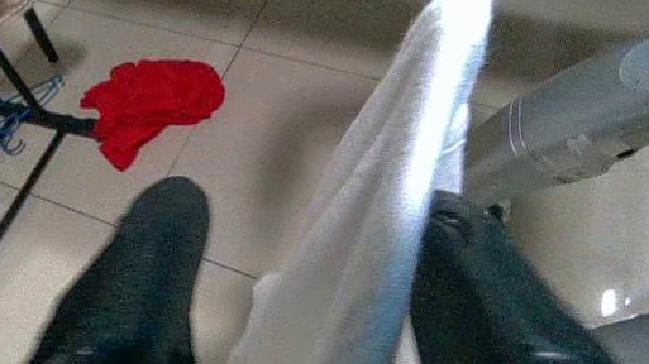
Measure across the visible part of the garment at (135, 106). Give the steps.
Real size ≈ 31.0 cm
Edges: (94, 133), (206, 63)
Size in the image = √((206 - 94)² + (133 - 63)²) = 132 px
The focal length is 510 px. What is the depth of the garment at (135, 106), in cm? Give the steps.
Distance from the camera = focal length · real size / size in the image = 510 · 31.0 / 132 = 119.8 cm
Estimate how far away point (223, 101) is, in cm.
119.7
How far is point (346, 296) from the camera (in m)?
0.076
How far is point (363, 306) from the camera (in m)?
0.073
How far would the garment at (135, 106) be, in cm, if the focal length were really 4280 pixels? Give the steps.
Distance from the camera = focal length · real size / size in the image = 4280 · 31.0 / 132 = 1005.2 cm
